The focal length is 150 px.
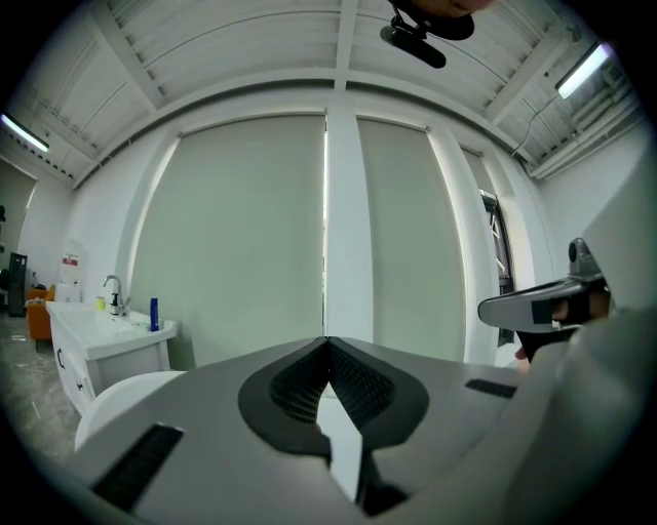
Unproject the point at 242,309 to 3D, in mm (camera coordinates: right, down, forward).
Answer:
(-475, 260, 783)

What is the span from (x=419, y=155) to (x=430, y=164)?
0.416 ft

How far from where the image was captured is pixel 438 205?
38.93 inches

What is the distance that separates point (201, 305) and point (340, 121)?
157.8cm

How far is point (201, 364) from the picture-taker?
689 mm

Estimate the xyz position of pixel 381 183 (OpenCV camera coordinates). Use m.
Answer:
(0.374, -0.561, 0.986)

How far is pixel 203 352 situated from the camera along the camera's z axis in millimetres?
709

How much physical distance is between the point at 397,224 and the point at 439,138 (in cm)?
107.3

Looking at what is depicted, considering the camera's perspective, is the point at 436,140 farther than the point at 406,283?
Yes

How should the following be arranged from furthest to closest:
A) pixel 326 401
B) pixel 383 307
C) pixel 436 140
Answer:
pixel 436 140 > pixel 383 307 > pixel 326 401

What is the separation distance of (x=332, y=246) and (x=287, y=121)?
128.4 cm

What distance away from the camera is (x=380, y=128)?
3.638 ft

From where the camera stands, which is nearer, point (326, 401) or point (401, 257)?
point (326, 401)

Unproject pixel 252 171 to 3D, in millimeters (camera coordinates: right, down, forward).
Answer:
(-541, -651, 948)

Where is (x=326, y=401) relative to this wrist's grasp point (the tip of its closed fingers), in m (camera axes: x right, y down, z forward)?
(-0.013, 0.566, 0.444)

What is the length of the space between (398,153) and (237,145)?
4.384 ft

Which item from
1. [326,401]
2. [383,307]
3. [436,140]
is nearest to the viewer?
[326,401]

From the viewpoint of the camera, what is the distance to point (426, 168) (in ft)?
3.444

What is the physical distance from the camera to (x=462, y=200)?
91.2 centimetres

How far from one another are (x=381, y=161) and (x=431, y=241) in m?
0.702

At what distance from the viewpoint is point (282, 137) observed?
3.363ft

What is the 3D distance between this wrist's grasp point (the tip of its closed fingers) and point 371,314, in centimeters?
63.6

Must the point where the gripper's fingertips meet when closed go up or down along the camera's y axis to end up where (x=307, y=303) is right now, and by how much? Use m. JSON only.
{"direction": "down", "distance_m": 0.164}

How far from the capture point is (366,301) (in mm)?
698

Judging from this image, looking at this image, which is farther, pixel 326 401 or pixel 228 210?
pixel 228 210

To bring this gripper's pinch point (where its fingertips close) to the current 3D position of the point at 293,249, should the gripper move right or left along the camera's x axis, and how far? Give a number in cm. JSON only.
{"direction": "left", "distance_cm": 20.6}

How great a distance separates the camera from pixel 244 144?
998 millimetres
